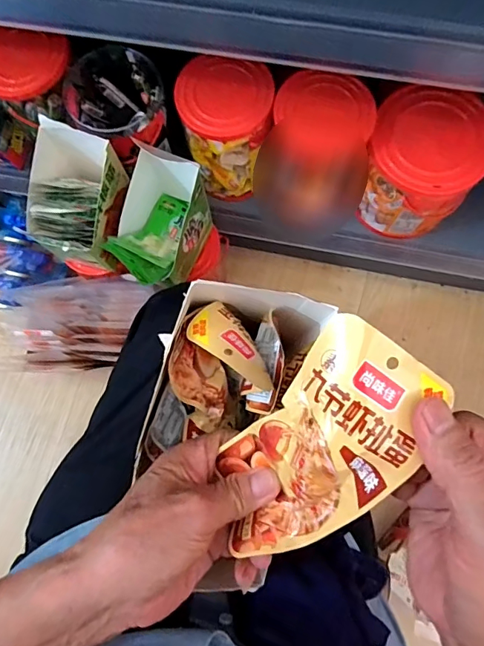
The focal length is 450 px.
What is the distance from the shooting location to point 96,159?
67.0 centimetres

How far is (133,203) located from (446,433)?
1.743 feet

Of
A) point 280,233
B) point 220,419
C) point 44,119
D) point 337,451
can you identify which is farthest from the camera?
point 280,233

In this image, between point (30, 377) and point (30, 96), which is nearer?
point (30, 96)

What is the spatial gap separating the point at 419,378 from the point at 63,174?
1.970 ft

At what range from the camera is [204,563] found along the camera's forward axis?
27.4cm

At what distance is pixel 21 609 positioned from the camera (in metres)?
0.228

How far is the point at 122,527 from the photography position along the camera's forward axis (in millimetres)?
231

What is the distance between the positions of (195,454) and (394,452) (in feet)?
0.392

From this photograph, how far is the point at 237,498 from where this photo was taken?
0.258 meters

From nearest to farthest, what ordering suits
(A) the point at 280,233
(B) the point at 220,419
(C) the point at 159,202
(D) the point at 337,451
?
(D) the point at 337,451, (B) the point at 220,419, (C) the point at 159,202, (A) the point at 280,233

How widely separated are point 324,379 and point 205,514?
3.84 inches

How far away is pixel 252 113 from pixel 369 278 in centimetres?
44.4

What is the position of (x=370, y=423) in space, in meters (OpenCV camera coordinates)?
(0.058, 0.045, 0.205)

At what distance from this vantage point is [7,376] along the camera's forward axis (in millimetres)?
878

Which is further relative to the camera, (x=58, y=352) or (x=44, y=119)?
(x=58, y=352)

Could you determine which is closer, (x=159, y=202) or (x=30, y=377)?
(x=159, y=202)

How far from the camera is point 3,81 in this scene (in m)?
0.606

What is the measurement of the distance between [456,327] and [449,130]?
0.419m

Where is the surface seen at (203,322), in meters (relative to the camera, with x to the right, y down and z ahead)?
(-0.024, 0.000, 0.291)

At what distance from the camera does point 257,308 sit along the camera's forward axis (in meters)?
0.319

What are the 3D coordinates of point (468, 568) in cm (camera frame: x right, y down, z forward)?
(9.2, 10.0, 18.5)

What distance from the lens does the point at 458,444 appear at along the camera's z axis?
194 mm
